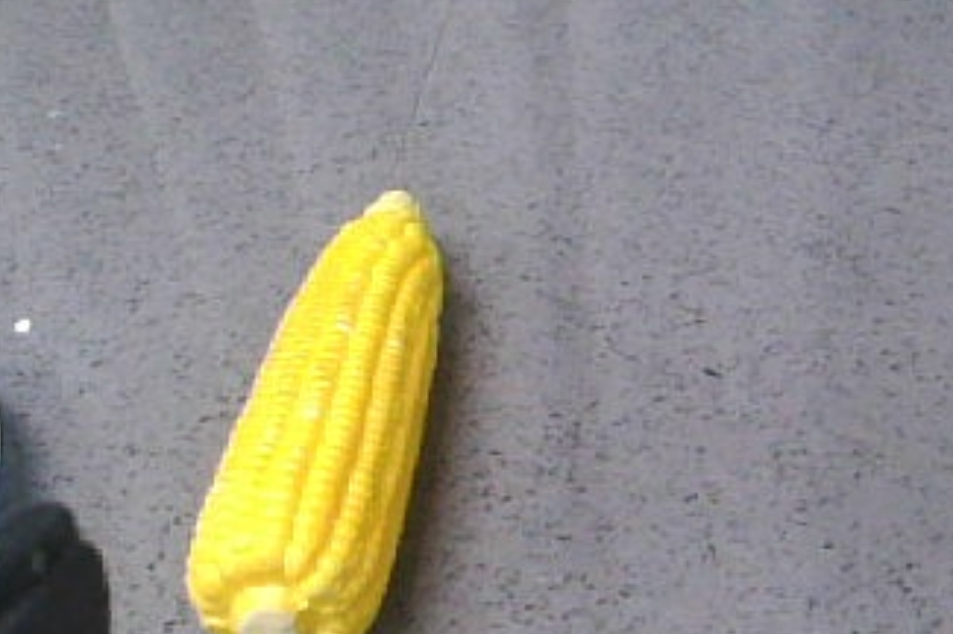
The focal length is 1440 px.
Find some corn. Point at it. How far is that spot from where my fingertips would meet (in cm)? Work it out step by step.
Where the fingertips would meet: pixel (575, 597), depth ≈ 11.7 cm
Corn: pixel (303, 512), depth ≈ 34.5 cm
Forward = object depth - fingertip depth = 34.5 - 11.7 = 22.8 cm
Right of the fingertips ≈ -5.9 cm
Down from the fingertips ≈ 4.2 cm
Distance = √(forward² + right² + down²) = √(22.8² + (-5.9)² + 4.2²) = 23.9 cm
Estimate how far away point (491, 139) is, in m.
0.567
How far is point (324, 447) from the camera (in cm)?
36.1
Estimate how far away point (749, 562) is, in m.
0.380
